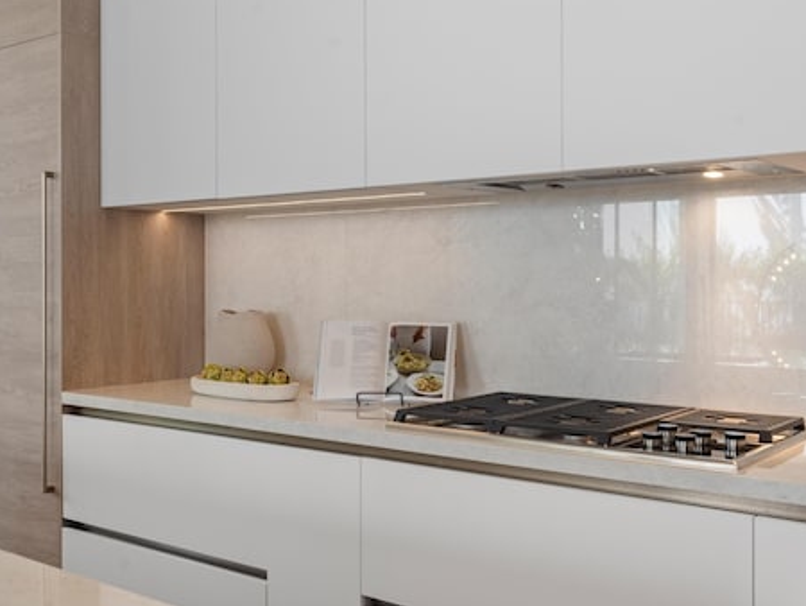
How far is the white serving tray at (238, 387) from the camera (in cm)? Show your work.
Endpoints: (190, 387), (298, 393)
Real span ≈ 32.3 cm
Span in pixels = √((298 − 190)² + (393 − 387)²) = 108 px
Focal length ≈ 980 px
Distance from the camera = focal length × real span / span in pixels = 980 × 32.3 / 108 = 293.1 cm
